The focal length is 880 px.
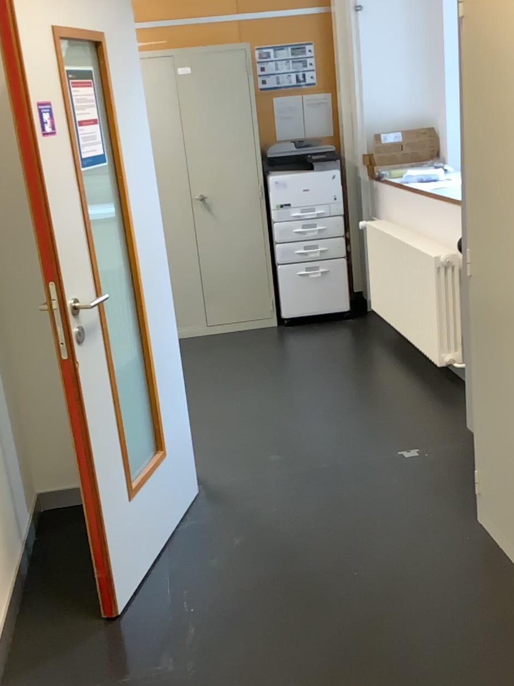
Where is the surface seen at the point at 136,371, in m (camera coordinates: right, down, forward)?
(-0.41, 0.10, 2.99)

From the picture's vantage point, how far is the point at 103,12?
2852 mm

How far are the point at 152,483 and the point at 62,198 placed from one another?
3.66 feet

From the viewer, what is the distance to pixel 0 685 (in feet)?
8.17

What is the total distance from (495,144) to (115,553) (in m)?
1.71

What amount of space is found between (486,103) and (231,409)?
2.43 metres

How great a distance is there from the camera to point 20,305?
10.9ft

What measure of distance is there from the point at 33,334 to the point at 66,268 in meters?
0.97

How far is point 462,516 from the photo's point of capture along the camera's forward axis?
320 centimetres

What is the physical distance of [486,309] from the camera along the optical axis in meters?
2.84

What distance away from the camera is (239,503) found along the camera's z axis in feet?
11.5

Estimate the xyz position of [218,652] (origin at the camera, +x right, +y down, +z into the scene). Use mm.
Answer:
(-112, 905, 2545)

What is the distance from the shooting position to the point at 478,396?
9.94 feet

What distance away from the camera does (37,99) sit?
7.90ft

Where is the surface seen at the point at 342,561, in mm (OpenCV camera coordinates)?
(293, 750, 2976)

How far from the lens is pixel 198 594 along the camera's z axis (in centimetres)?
287
